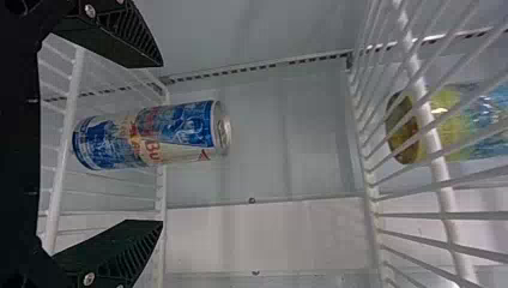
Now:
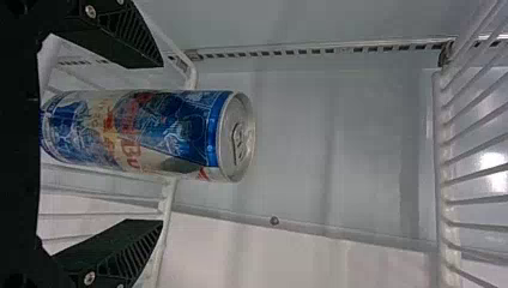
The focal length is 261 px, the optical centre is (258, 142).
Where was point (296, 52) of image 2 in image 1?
[248, 69]
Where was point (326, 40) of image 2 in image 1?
[268, 58]
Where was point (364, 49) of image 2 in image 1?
[297, 62]
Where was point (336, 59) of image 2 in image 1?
[277, 71]
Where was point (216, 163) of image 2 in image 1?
[212, 144]
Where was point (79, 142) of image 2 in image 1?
[111, 148]
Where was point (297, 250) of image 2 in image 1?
[272, 215]
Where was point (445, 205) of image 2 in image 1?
[364, 160]
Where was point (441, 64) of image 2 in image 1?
[348, 67]
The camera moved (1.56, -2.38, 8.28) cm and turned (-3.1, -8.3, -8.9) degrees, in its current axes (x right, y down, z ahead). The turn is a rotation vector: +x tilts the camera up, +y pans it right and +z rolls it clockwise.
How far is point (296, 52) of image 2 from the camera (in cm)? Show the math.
In image 1: (248, 69)
Lens distortion: small
Without the rotation = (248, 69) rotated by (3.1, 8.3, 8.9) degrees = (299, 55)
Disparity in x = 299 - 296 = 3 px, too small to triangulate
Depth by eye ≈ 28.4 cm
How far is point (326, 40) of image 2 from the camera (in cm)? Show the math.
In image 1: (268, 58)
Lens distortion: small
Without the rotation = (268, 58) rotated by (3.1, 8.3, 8.9) degrees = (321, 46)
Disparity in y = 46 - 40 = 6 px, too small to triangulate
Depth by eye ≈ 26.1 cm
